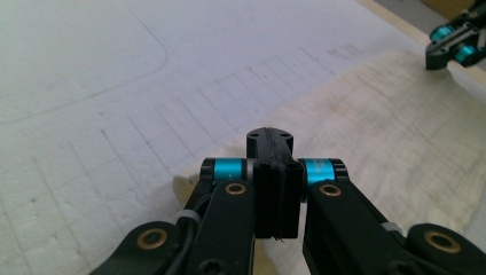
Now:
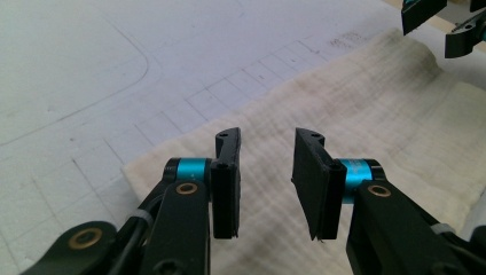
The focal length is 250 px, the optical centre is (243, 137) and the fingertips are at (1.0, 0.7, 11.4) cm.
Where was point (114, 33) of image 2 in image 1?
[138, 25]
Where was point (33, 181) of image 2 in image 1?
[70, 144]
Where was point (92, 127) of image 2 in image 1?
[118, 105]
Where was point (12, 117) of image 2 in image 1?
[50, 90]
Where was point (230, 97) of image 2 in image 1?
[237, 92]
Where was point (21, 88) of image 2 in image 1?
[58, 66]
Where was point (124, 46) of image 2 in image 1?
[146, 37]
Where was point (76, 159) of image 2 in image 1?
[104, 130]
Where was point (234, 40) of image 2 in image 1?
[244, 41]
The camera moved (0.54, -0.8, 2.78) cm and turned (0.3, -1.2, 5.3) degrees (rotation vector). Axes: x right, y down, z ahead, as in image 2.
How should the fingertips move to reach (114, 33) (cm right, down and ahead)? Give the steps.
Same point in image 1: (138, 25)
Lens distortion: small
Without the rotation = (138, 25) rotated by (-0.3, 1.2, -5.3) degrees = (135, 37)
Shift in x = 135 − 114 = 21 px
Pixels from centre = 135 − 243 = -108 px
Depth = (focal length × move right − pixels from centre × move ahead) / shift = (250 × 0.54 − (-108) × 2.78) / 21 = (135 − (-300.24)) / 21 = 435.24 / 21 = 20.7 cm
Right of the camera = (x − centre x) × depth / focal length = (114 − 243) × 20.7 / 250 = -10.7 cm
Down from the camera = (y − centre y) × depth / focal length = (33 − 137) × 20.7 / 250 = -8.6 cm
From the fingertips = (right, down, depth) − fingertips = (-10.7, -8.6, 20.7) − (1.0, 0.7, 11.4) = (-11.7, -9.3, 9.3) cm
If I closed now, would that point be between the fingertips? no
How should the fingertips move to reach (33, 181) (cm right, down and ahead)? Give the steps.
Same point in image 1: (70, 144)
Lens distortion: small
Without the rotation = (70, 144) rotated by (-0.3, 1.2, -5.3) degrees = (79, 161)
Shift in x = 79 − 33 = 46 px
Pixels from centre = 79 − 243 = -164 px
Depth = (focal length × move right − pixels from centre × move ahead) / shift = (250 × 0.54 − (-164) × 2.78) / 46 = (135 − (-455.92)) / 46 = 590.92 / 46 = 12.8 cm
Right of the camera ≈ -10.9 cm
Down from the camera ≈ 2.3 cm
From the fingertips = (right, down, depth) − fingertips = (-10.9, 2.3, 12.8) − (1.0, 0.7, 11.4) = (-11.9, 1.6, 1.4) cm
If I closed now, would that point be between the fingertips? no
